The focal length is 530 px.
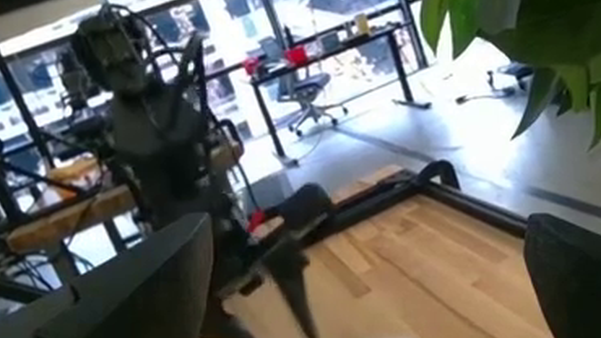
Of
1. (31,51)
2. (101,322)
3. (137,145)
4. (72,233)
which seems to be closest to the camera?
(101,322)

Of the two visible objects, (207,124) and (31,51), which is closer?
(207,124)

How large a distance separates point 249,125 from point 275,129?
252mm

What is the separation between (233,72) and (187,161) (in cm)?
429.7

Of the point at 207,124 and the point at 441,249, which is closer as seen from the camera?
the point at 207,124

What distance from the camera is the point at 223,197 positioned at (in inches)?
16.23

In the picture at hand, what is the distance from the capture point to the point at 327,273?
2.419 ft

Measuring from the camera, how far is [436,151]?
3775mm

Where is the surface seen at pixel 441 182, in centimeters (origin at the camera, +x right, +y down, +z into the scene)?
(23.8, 2.3, 87.7)

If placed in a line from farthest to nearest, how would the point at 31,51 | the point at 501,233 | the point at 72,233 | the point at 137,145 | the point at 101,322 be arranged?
the point at 31,51 → the point at 72,233 → the point at 501,233 → the point at 137,145 → the point at 101,322

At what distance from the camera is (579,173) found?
9.023 ft

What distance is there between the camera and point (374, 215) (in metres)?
0.870

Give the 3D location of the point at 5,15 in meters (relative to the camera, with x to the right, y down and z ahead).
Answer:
(-2.258, -1.182, 4.150)

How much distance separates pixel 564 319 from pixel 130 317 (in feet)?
0.238

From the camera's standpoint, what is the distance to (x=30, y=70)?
3.940 meters

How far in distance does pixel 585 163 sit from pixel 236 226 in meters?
2.914

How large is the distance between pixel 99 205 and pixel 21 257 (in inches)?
11.21

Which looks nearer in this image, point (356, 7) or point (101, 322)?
point (101, 322)

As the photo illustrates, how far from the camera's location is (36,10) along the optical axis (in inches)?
165.10

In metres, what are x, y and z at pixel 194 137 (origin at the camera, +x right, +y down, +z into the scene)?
(-0.081, -0.025, 0.411)

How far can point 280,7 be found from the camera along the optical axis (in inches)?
182.16

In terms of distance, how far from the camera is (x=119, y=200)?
5.322 ft

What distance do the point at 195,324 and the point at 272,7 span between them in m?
4.743
